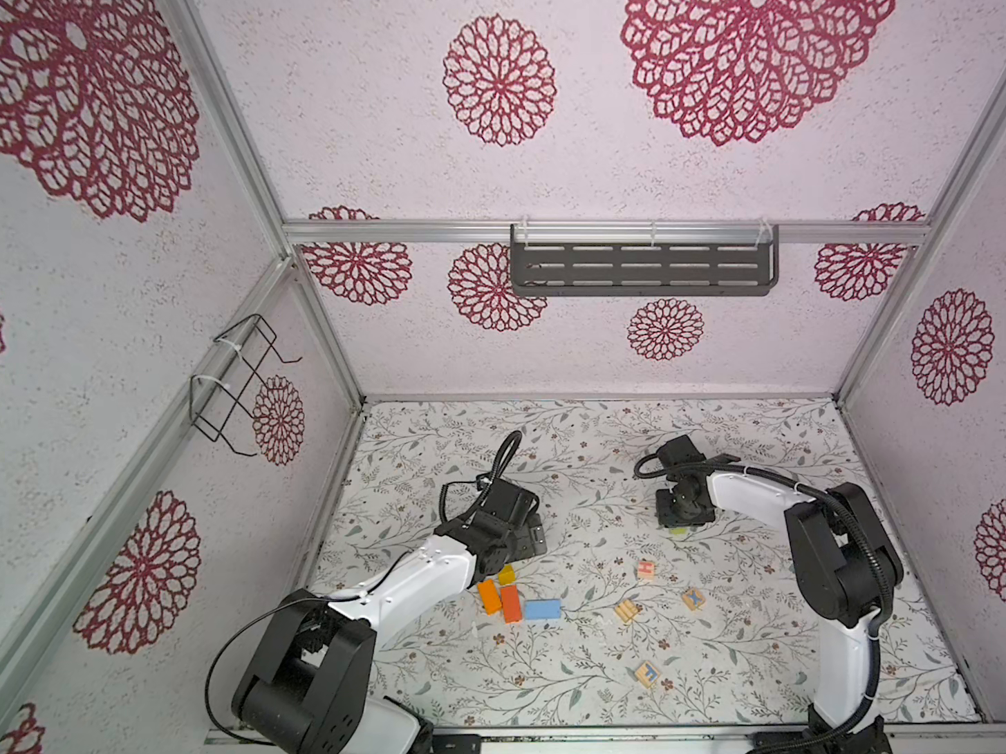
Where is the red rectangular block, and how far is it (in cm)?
(509, 595), 92.1 cm
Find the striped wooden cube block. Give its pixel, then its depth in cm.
(626, 609), 89.4 cm
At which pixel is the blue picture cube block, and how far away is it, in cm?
(648, 674), 82.4 cm
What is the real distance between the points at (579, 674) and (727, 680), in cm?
24.0
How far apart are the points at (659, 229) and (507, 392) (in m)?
0.54
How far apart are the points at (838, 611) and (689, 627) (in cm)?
38.4
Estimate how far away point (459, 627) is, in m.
0.89
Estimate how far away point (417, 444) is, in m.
1.15
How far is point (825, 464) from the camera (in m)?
1.12
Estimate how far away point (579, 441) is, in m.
1.16
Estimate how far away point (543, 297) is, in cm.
108.4
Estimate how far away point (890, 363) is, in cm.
112.0
